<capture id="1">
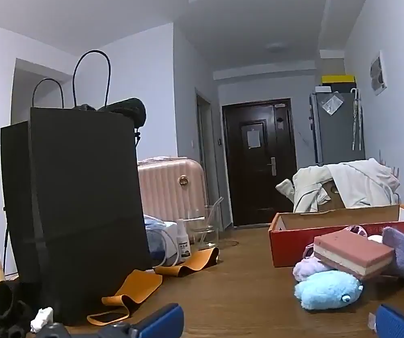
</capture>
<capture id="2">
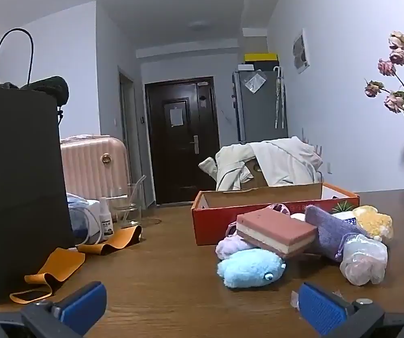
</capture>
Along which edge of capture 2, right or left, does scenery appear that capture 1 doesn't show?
right
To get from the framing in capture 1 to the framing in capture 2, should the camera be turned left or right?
right
